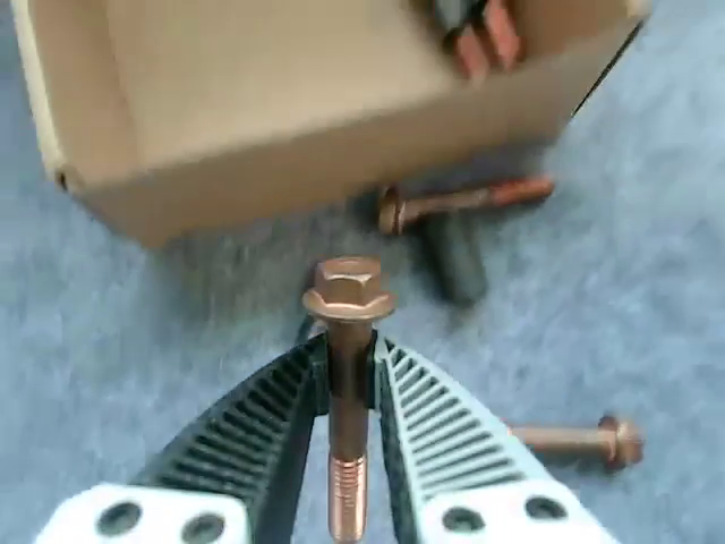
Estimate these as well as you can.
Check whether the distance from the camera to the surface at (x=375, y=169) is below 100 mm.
No.

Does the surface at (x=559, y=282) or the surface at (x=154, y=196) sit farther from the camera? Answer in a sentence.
The surface at (x=559, y=282), it's more distant.

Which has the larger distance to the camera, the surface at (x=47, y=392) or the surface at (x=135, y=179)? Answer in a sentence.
The surface at (x=47, y=392) is further away.

